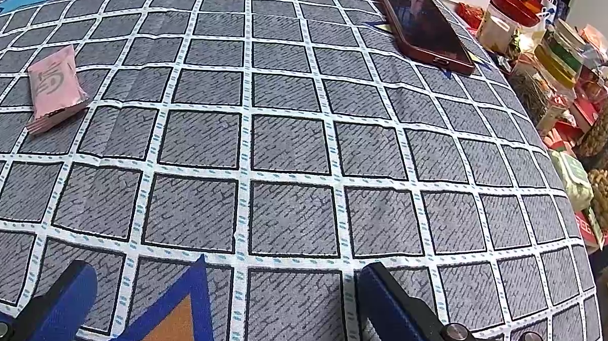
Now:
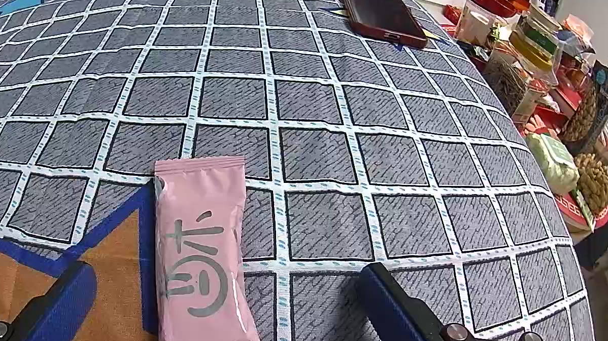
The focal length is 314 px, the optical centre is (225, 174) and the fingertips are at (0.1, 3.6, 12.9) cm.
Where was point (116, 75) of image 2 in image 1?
[144, 105]
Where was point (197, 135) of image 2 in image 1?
[253, 197]
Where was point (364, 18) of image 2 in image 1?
[410, 36]
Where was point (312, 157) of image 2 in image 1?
[381, 226]
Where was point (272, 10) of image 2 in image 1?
[315, 23]
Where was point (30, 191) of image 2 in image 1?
[50, 262]
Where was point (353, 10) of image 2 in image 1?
[398, 25]
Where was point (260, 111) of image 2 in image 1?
[322, 164]
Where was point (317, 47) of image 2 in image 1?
[370, 74]
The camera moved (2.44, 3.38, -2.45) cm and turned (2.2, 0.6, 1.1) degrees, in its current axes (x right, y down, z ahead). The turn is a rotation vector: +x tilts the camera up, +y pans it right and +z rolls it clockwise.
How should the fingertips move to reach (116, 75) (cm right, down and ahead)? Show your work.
Match in image 1: (144, 105)
Lens distortion: too large to triangulate
Estimated depth: about 18.7 cm
Right of the camera: about -7.1 cm
Down from the camera: about -6.4 cm
Offset = (right, down, depth) - fingertips = (-7.1, -6.4, 18.7) - (0.1, 3.6, 12.9) = (-7.2, -10.0, 5.8) cm
Would closing now pinch that exact spot? no
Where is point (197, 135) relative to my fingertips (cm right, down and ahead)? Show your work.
Match in image 1: (253, 197)
Lens distortion: small
With the camera's turn undone = (253, 197) rotated by (-2.2, -0.6, -1.1) degrees = (250, 209)
Parallax in y = 209 - 135 = 74 px
Pixels from centre = 209 - 174 = 35 px
Depth = (focal length * move down - pixels from centre * move ahead) / parallax = (314 * 3.38 - 35 * (-2.45)) / 74 = (1061.32 - (-85.75)) / 74 = 1147.07 / 74 = 15.5 cm
Right of the camera = (x - centre x) * depth / focal length = (197 - 225) * 15.5 / 314 = -1.4 cm
Down from the camera = (y - centre y) * depth / focal length = (135 - 174) * 15.5 / 314 = -1.9 cm
Offset = (right, down, depth) - fingertips = (-1.4, -1.9, 15.5) - (0.1, 3.6, 12.9) = (-1.5, -5.5, 2.6) cm
Would closing now pinch that exact spot? no
